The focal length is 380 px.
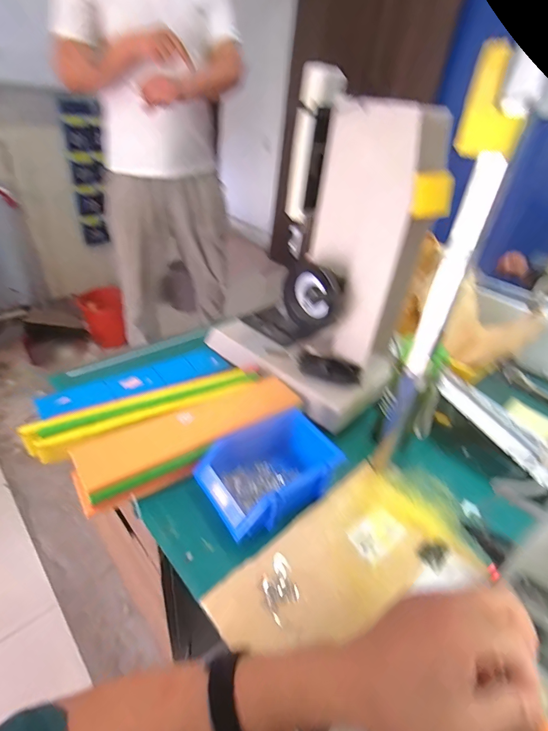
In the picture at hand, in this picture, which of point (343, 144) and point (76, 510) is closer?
point (343, 144)

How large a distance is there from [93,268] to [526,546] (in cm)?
257.1

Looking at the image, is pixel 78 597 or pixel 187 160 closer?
pixel 78 597

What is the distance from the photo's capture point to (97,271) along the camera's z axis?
2.428m

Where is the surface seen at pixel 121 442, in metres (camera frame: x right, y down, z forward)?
(-0.226, 0.114, 0.566)

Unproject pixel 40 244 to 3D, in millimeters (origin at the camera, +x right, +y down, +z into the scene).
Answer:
(-1385, -718, 2270)

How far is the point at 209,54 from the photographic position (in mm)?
1279

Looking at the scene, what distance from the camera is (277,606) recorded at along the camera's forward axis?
1.480 feet

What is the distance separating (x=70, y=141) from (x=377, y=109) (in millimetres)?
2204

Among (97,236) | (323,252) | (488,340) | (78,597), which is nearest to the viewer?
(323,252)

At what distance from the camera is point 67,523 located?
1.293 meters

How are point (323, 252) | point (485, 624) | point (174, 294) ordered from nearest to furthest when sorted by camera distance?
point (485, 624) < point (323, 252) < point (174, 294)

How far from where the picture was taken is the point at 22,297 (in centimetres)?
218.2

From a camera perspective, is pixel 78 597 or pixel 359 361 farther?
pixel 78 597

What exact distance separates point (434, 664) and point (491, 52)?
46.1 centimetres

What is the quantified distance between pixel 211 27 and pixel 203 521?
1.643 m

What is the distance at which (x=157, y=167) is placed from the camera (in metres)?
1.440

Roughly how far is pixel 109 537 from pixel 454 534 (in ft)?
3.579

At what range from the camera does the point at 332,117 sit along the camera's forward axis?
0.593m

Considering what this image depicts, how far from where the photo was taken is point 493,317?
0.857 metres

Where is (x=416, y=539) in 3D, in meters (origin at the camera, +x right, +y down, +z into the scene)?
(0.201, 0.246, 0.539)

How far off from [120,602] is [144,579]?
0.274 ft

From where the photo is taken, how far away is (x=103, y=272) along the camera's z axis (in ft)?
8.001
